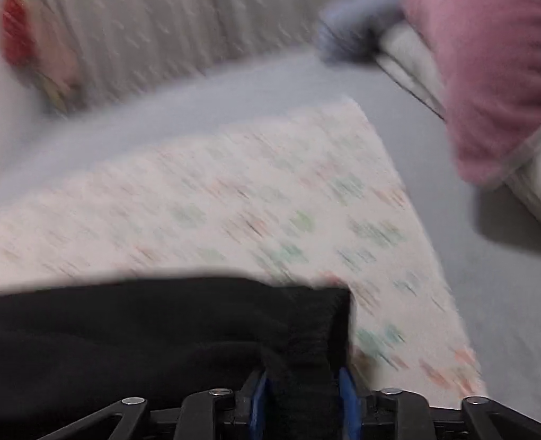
Where along the depth axis is the point at 352,238, counting from the camera?
30.4 cm
Estimate the distance from the camera to the grey bedsheet near 489,257.
24.2 cm
What distance separates the point at 535,355 from the grey bedsheet near 489,257?
8.7 cm
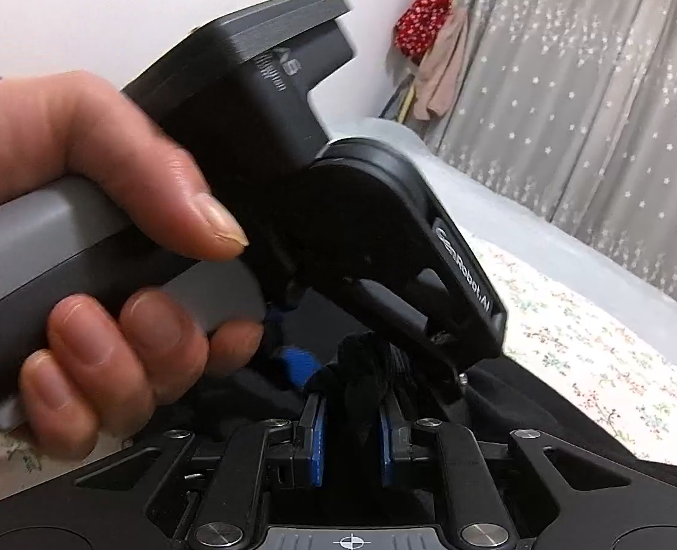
Where along the depth axis is the point at 399,73, counting from the camera?
233.8 cm
Estimate the distance from the camera to the point at 611,98.
174.5 cm
What distance separates the point at 665,201 from the point at 651,20?
93.2 cm
